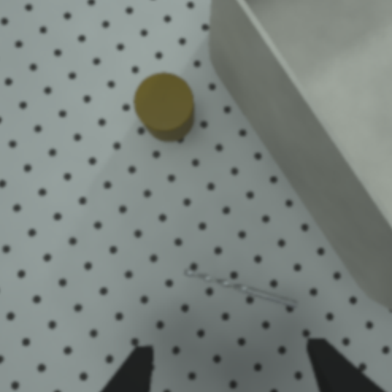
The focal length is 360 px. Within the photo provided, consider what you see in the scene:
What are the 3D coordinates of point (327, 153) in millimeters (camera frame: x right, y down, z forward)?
(50, -16, 132)

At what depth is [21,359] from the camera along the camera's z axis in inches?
8.12

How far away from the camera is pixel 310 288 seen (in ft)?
0.673

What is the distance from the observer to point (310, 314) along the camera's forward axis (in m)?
0.205

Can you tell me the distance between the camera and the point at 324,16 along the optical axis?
0.673ft

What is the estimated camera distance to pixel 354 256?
0.582 ft

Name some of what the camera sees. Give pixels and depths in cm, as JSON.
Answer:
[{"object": "cylinder", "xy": [165, 106], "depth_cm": 17.5}]

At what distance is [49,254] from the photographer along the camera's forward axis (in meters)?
0.207

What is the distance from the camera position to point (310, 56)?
8.06 inches

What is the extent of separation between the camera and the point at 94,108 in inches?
8.20

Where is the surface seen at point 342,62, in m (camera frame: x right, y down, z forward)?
(0.087, -0.080, 0.204)
